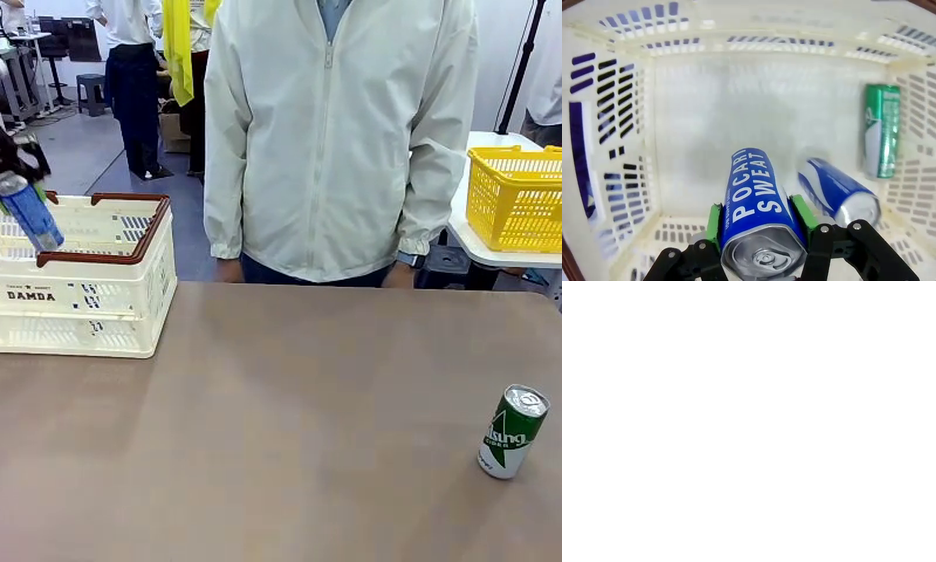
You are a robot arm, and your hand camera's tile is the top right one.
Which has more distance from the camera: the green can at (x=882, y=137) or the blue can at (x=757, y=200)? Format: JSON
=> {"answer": "green can"}
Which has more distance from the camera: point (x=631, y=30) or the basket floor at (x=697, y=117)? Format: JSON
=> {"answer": "basket floor at (x=697, y=117)"}
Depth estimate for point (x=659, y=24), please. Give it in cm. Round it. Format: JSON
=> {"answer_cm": 15}
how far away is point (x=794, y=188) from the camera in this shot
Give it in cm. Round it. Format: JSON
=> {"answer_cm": 30}
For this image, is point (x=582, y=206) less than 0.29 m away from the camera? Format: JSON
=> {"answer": true}
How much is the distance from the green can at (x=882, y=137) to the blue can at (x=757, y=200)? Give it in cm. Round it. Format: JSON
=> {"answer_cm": 22}
